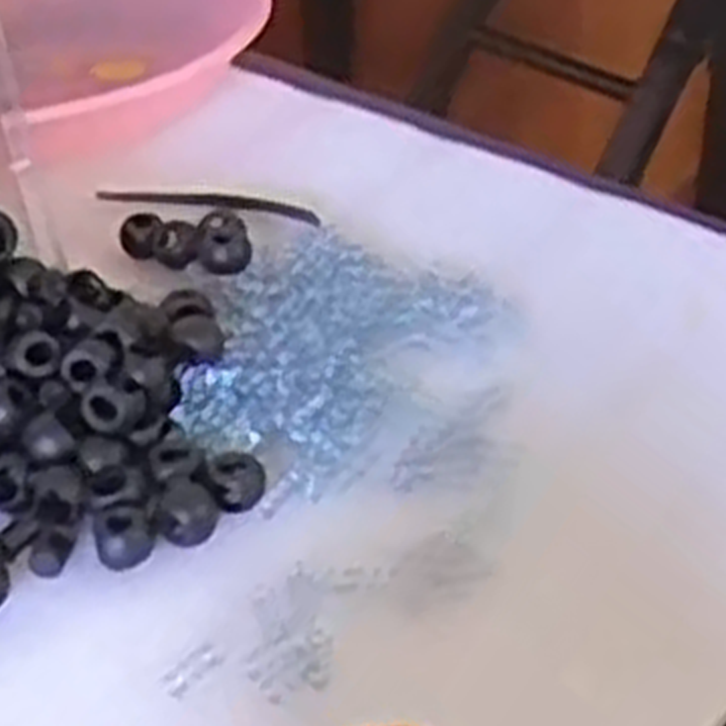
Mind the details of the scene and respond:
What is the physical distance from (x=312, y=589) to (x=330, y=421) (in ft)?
0.22

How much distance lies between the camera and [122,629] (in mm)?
405

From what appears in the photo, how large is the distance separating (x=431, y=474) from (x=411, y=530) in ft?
0.08

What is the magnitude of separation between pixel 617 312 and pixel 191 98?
0.23m

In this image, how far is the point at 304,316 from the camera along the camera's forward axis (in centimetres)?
49.7

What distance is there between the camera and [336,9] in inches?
40.04

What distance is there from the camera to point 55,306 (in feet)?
1.54

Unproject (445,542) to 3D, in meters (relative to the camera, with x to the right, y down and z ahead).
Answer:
(0.024, 0.051, 0.425)

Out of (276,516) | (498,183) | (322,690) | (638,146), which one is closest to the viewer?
(322,690)

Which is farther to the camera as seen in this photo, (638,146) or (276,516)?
(638,146)

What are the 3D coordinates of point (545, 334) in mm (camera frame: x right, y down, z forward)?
(61, -10, 503)

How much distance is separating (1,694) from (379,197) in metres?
0.27

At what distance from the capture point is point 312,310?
0.50m

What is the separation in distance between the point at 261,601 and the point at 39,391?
9.8 cm

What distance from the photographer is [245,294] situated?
51.0 cm

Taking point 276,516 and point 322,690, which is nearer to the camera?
point 322,690

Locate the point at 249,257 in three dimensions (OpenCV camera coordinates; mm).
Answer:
(-40, -37, 527)

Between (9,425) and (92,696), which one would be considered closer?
(92,696)

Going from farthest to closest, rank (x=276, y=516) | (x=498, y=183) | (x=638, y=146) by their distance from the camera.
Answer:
(x=638, y=146), (x=498, y=183), (x=276, y=516)

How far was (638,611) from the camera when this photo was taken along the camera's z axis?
428mm

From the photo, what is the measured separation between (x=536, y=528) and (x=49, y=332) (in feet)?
0.52

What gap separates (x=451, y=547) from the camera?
424 mm

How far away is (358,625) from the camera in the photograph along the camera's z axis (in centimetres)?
40.2
